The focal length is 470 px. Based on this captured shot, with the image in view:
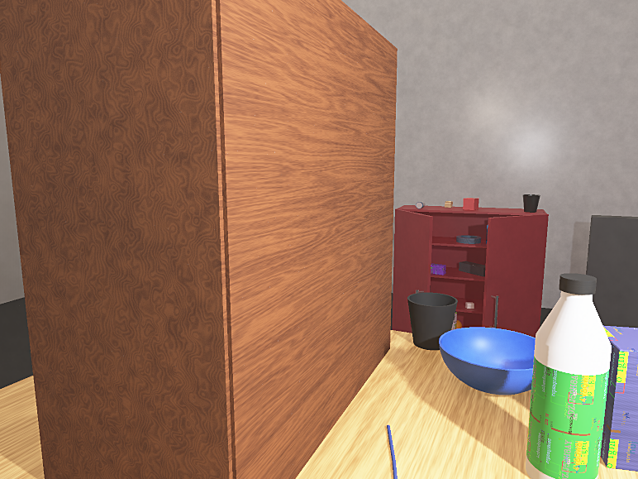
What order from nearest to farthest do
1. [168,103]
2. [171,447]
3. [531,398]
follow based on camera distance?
1. [168,103]
2. [171,447]
3. [531,398]

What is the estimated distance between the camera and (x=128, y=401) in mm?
391

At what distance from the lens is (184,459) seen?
0.375 m

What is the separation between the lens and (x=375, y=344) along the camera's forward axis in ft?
2.299

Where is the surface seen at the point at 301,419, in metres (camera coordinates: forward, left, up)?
(0.467, 0.018, -0.179)

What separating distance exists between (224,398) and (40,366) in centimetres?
20.3

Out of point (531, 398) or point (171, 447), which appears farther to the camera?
point (531, 398)

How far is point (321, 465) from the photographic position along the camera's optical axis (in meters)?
0.484

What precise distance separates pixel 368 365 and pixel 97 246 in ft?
1.389

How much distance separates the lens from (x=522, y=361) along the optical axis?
2.247 feet

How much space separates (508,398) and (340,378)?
23.6 centimetres

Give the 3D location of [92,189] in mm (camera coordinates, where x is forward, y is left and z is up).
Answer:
(371, 180, 39)

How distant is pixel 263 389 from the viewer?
0.392m

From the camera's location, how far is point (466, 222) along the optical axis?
2335 mm

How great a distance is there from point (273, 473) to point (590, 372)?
297mm

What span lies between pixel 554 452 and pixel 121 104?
0.481m

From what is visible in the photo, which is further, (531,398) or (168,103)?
(531,398)

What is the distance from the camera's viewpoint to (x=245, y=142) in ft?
1.128

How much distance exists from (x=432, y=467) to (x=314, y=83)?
0.403m

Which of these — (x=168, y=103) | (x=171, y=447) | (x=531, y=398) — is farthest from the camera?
(x=531, y=398)

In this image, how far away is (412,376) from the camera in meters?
0.682

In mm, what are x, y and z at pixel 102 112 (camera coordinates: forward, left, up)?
(354, 164, 96)
